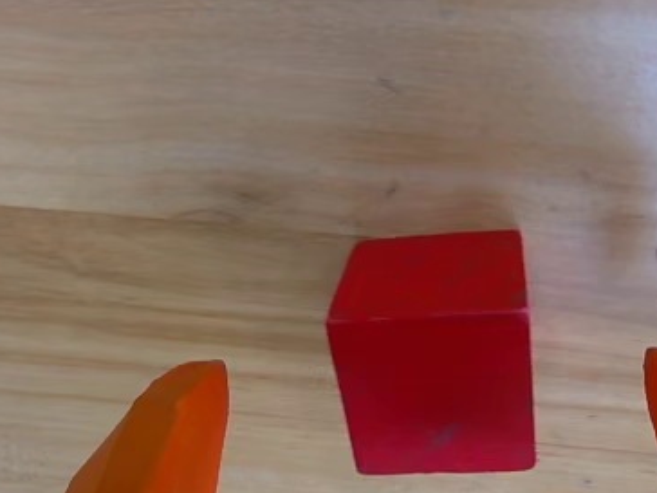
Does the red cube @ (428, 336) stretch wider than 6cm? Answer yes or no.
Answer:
No
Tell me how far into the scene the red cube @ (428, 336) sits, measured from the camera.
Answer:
13.7cm
